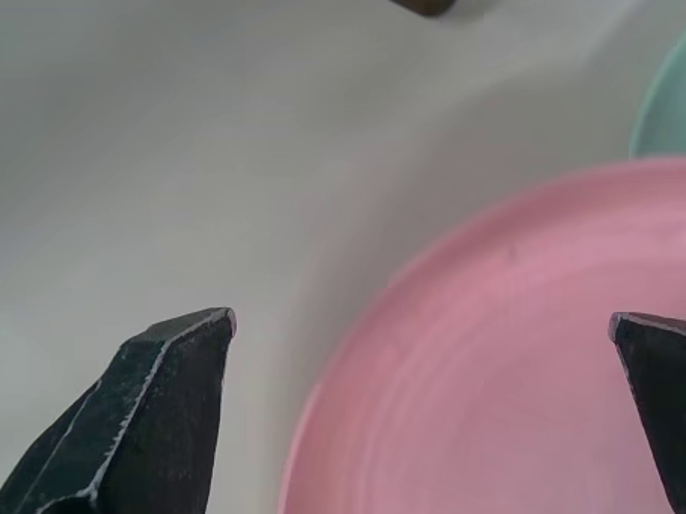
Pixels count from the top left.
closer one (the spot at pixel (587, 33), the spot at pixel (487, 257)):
spot at pixel (487, 257)
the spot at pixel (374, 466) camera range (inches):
6.5
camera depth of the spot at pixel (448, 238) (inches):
6.8
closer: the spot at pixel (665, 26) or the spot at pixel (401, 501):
spot at pixel (401, 501)
